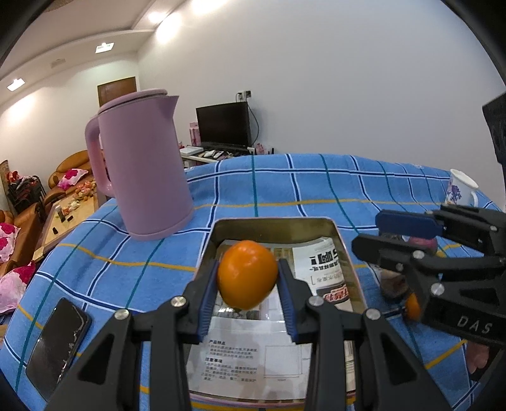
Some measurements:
Of the tall pink plastic kettle at pixel <148, 184> and the round orange fruit at pixel <246, 276>, which object has the smaller physical size?
the round orange fruit
If you use the tall pink plastic kettle at pixel <148, 184> as a reference, is the round orange fruit at pixel <246, 276> on the left or the right in the photo?
right
Which way, closer to the camera or farther from it, must the tall pink plastic kettle at pixel <148, 184> be carried to arrive at the round orange fruit at pixel <246, 276>?
closer
Measured from the tall pink plastic kettle at pixel <148, 184>, is the round orange fruit at pixel <246, 276> up or down in the camera frame?
down
